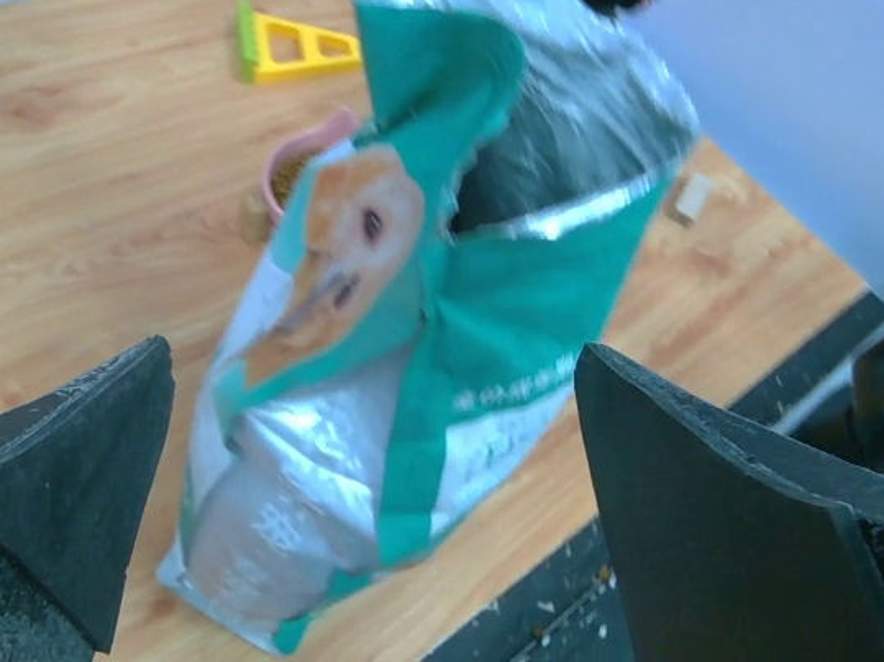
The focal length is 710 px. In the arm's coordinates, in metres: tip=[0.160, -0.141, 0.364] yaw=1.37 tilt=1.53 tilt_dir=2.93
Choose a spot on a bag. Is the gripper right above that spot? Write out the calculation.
Bag: pixel (432, 289)
Going straight down, the gripper lands at: (269, 611)
Gap right in the image ~ 0.021 m
Gap up in the image ~ 0.037 m
Image right, in the arm's axes = (cos(yaw), sin(yaw)) = (cos(1.37), sin(1.37)) = (0.199, 0.980)
Image up, in the arm's axes = (-sin(yaw), cos(yaw)) = (-0.980, 0.199)
Move = gap right * image right + gap up * image up = 0.021 * (0.199, 0.980) + 0.037 * (-0.980, 0.199) = (-0.032, 0.028) m
New position = tip + move = (0.160, -0.141) + (-0.032, 0.028) = (0.128, -0.113) m
Length of the move = sqrt((-0.032)**2 + 0.028**2) = 0.043 m
Lined up (within 0.02 m)? 0.043 >= 0.02, so no
